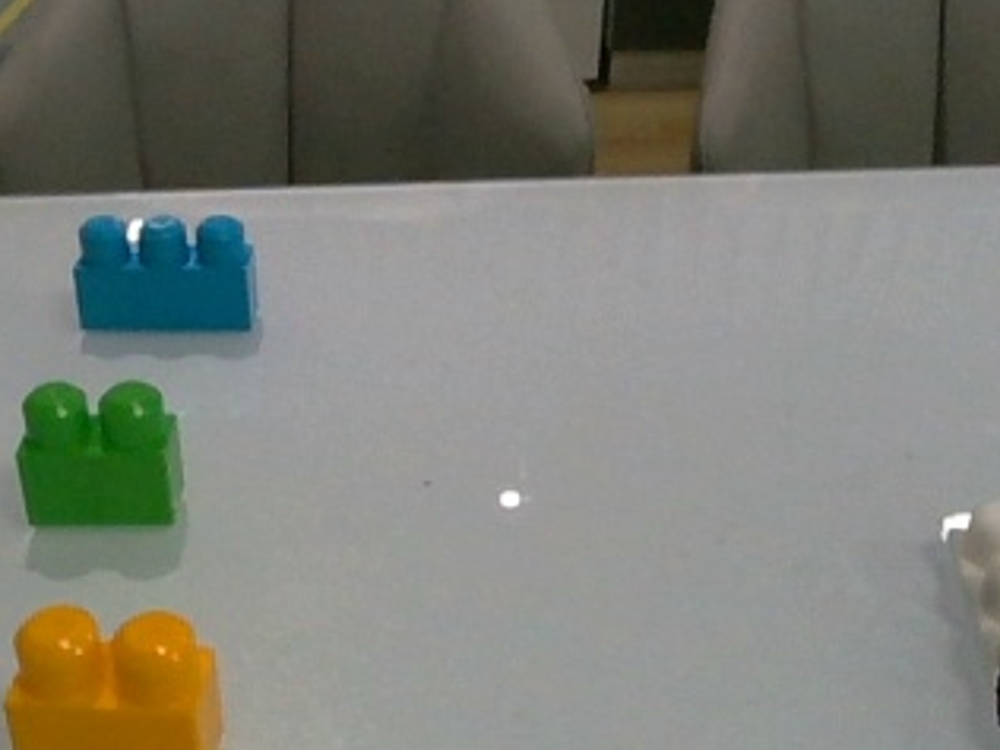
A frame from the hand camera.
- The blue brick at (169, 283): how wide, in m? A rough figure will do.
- 0.06m
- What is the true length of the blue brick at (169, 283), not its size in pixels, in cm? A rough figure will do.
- 10cm
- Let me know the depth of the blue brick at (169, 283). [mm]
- 696mm
